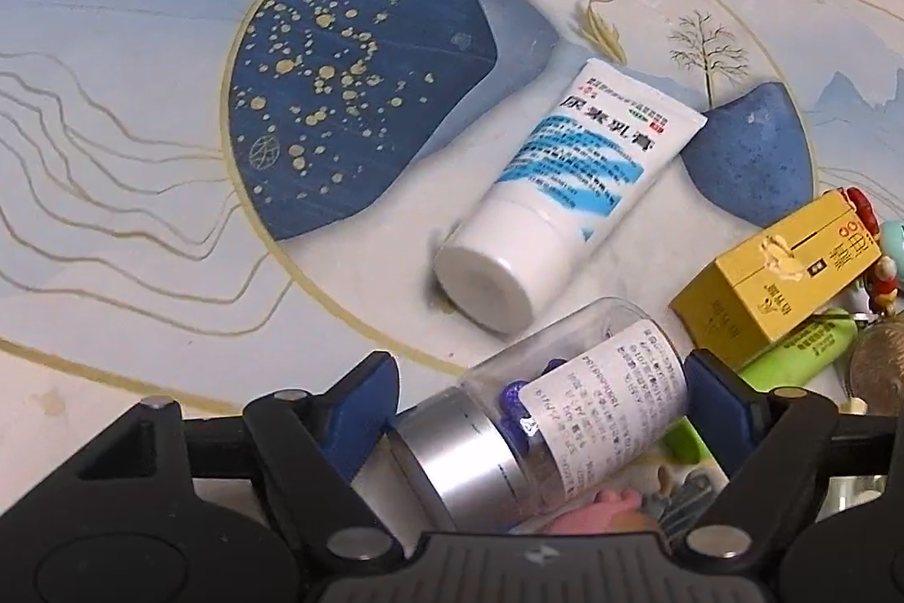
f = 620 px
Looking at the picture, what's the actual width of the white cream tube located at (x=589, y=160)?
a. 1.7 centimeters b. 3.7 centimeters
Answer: b. 3.7 centimeters
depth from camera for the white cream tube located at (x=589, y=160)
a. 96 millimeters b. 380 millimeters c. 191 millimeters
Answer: c. 191 millimeters
